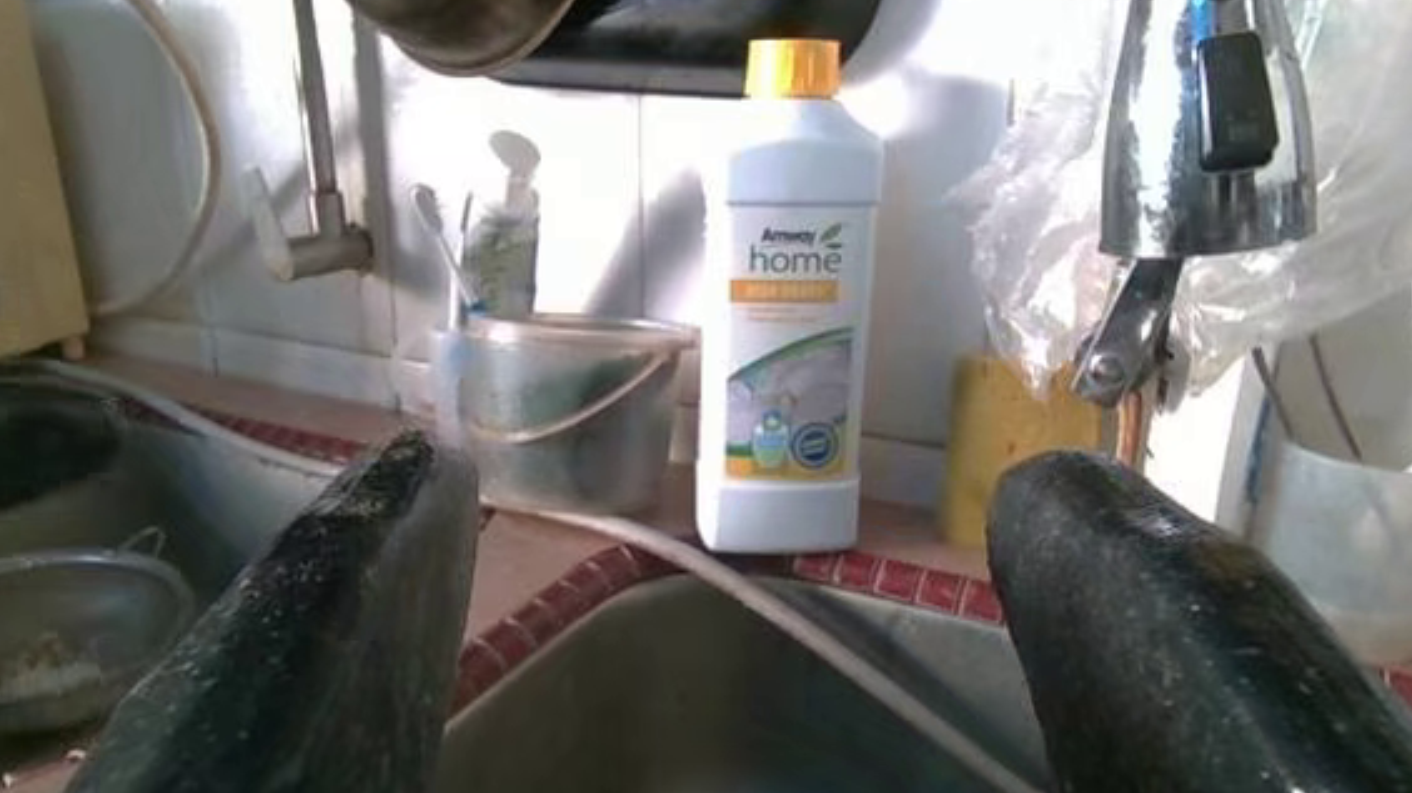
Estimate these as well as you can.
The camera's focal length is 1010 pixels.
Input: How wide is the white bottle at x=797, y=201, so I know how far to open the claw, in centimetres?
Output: Close to 7.0 cm.
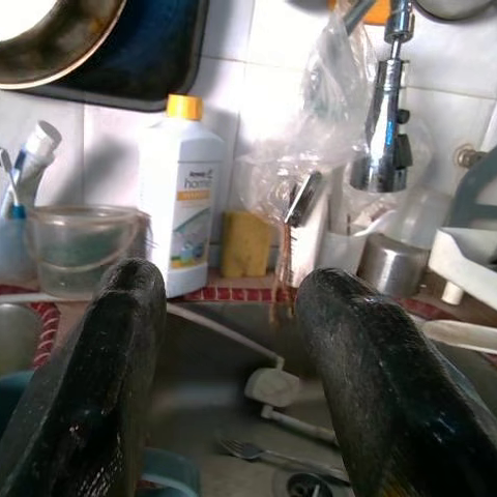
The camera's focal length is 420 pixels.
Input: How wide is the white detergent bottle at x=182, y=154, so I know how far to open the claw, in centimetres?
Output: Close to 8.6 cm.
